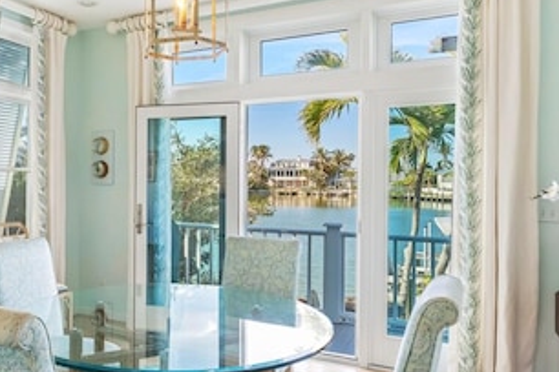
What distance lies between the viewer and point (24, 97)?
13.2ft

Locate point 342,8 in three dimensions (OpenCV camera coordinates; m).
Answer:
(0.41, -1.26, 3.95)

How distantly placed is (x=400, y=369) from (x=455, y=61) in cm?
253

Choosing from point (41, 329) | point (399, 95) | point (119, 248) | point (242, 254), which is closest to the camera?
point (41, 329)

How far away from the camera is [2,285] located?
89.7 inches

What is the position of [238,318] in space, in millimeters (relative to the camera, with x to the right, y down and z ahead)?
(-193, 577, 2354)

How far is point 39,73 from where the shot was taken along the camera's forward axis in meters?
4.06

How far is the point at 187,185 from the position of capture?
4.36m

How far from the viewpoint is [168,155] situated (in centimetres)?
438

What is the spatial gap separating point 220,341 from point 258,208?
3591 millimetres

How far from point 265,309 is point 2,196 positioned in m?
2.59

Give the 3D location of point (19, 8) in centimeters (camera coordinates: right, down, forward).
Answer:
(-200, -139, 379)

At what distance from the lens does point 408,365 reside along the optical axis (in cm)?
164

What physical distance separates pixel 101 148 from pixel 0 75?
1.09 metres

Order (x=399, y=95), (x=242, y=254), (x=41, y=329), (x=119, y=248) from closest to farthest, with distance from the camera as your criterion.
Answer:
(x=41, y=329)
(x=242, y=254)
(x=399, y=95)
(x=119, y=248)

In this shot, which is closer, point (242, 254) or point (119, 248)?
point (242, 254)

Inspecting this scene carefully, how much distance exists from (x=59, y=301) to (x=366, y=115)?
2.46 m

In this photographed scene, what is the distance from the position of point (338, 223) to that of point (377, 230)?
1312 millimetres

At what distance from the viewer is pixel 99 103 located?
4.62 meters

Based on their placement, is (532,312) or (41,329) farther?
(532,312)

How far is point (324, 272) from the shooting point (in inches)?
205

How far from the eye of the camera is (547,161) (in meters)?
3.58

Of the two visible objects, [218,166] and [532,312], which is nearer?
[532,312]
